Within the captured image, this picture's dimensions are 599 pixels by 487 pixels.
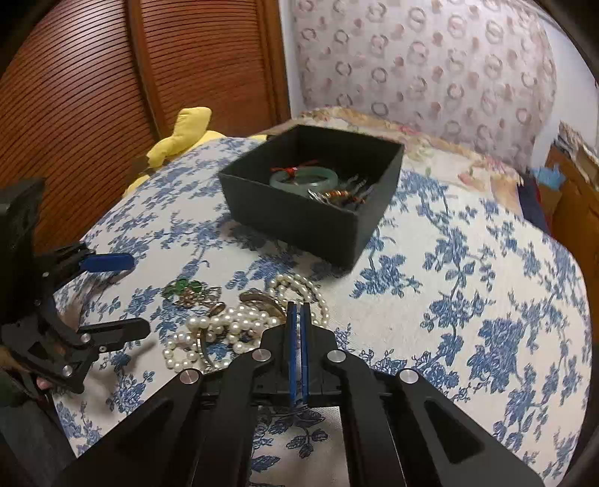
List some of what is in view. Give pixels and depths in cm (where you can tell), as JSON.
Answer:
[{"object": "jade bangle", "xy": [303, 180]}, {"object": "black box", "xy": [300, 221], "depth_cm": 16.3}, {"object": "yellow plush toy", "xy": [183, 131], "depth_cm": 53.7}, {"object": "metal bangle", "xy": [262, 298]}, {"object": "hairpin", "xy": [344, 194], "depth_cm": 21.3}, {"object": "pearl necklace", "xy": [224, 322]}]

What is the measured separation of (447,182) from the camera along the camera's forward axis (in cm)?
74.4

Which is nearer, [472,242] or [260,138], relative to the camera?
[472,242]

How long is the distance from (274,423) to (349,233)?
0.125 m

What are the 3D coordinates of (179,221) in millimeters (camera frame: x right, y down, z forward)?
(-136, -36, 239)

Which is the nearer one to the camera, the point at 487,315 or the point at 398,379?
the point at 398,379

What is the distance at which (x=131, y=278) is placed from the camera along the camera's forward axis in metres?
0.190

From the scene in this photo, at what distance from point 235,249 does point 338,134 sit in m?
0.160

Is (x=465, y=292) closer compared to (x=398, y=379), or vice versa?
(x=398, y=379)

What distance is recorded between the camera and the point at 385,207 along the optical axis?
201 millimetres

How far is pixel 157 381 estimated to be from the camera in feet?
0.407

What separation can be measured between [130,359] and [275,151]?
244mm

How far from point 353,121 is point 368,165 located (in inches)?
45.38

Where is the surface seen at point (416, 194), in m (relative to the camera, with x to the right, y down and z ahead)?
(0.131, -0.065, 0.227)

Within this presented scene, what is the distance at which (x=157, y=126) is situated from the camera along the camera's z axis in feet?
2.184

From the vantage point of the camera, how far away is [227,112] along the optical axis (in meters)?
0.929

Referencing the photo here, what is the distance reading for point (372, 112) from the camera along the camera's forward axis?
1.700 meters

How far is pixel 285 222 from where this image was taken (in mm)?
175
